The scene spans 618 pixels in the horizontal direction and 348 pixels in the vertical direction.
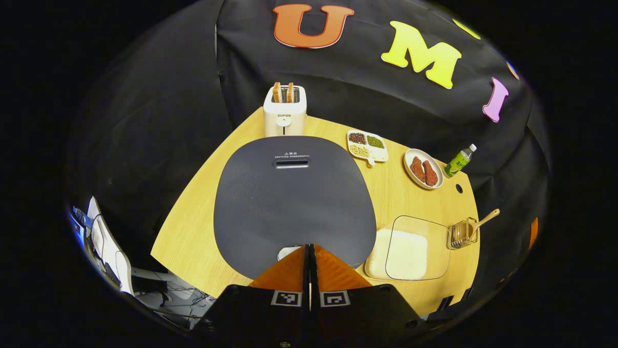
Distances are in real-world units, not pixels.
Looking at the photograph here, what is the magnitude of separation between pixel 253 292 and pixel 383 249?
1.055 feet

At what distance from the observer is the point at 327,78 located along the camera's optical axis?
53.6 cm

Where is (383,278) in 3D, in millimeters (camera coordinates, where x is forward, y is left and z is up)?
(257, -159, -256)

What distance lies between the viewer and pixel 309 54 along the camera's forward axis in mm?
463

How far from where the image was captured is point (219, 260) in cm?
27.3

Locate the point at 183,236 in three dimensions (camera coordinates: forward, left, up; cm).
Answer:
(28.4, 30.8, -16.9)

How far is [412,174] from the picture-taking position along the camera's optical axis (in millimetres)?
464

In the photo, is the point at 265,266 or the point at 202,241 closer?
the point at 265,266

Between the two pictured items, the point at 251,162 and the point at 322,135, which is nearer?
the point at 251,162

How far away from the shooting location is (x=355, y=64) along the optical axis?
1.523ft

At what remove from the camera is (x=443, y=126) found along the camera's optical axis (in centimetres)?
53.3

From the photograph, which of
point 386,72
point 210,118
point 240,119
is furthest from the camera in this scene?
point 240,119

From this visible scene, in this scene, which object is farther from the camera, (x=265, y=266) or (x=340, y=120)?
(x=340, y=120)

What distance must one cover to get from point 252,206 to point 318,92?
23.38 inches

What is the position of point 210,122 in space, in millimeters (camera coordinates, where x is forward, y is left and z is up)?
(672, 488, 293)

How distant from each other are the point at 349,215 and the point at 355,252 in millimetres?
51

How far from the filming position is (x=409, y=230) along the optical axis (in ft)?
1.052

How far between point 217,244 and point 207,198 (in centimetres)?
26.3

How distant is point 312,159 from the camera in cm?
23.3

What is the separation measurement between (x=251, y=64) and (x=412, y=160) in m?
0.787

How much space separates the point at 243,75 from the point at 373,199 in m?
0.767

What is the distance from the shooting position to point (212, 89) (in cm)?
56.3

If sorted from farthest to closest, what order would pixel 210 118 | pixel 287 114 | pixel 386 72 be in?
pixel 210 118
pixel 386 72
pixel 287 114
